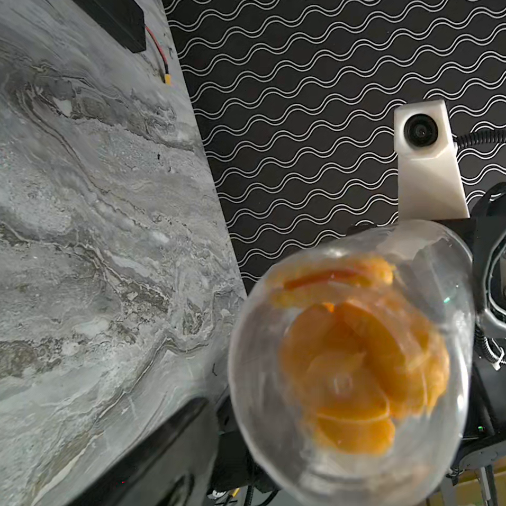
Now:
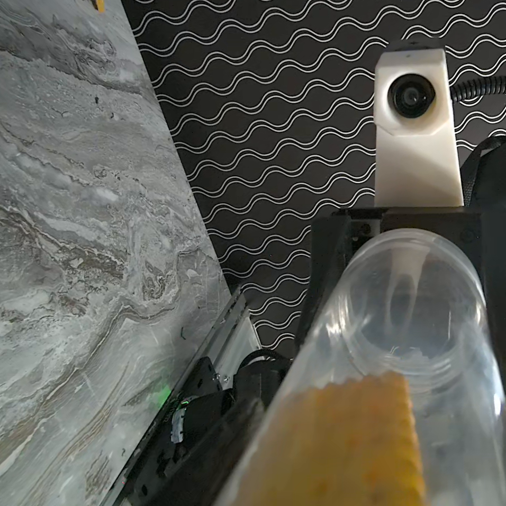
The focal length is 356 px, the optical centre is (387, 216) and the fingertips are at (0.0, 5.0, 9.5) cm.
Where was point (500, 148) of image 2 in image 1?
out of view
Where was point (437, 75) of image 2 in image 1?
[439, 113]
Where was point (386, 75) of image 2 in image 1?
[401, 116]
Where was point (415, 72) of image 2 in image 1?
[423, 112]
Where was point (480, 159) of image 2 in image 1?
[490, 202]
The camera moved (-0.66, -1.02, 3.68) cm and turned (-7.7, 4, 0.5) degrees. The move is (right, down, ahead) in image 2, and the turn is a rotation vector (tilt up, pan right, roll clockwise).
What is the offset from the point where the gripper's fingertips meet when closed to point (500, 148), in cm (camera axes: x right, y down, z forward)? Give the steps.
Same point in image 1: out of view, so can't triangulate
Depth ~ 26.3 cm
Right of the camera ~ 8.3 cm
Down from the camera ~ -4.6 cm
From the fingertips = (right, down, depth) - fingertips = (8.3, -4.6, 26.3) - (0.0, 5.0, 9.5) = (8.3, -9.6, 16.8) cm
If I closed now, would that point be between the fingertips? no
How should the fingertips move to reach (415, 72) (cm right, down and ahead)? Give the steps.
Same point in image 1: (423, 112)
Lens distortion: small
With the camera's turn undone = (423, 112) rotated by (7.7, -4, -0.5) degrees = (398, 58)
Shift in x = 398 - 415 = -17 px
Pixels from centre = 398 - 387 = 11 px
Depth = (focal length * move right - pixels from centre * move ahead) / shift = (356 * (-0.66) - 11 * 3.68) / (-17) = (-234.96 - 40.48) / (-17) = -275.44 / (-17) = 16.2 cm
Right of the camera ~ 1.3 cm
Down from the camera ~ -6.1 cm
From the fingertips = (right, down, depth) - fingertips = (1.3, -6.1, 16.2) - (0.0, 5.0, 9.5) = (1.3, -11.1, 6.7) cm
If I closed now, would that point be between the fingertips? no
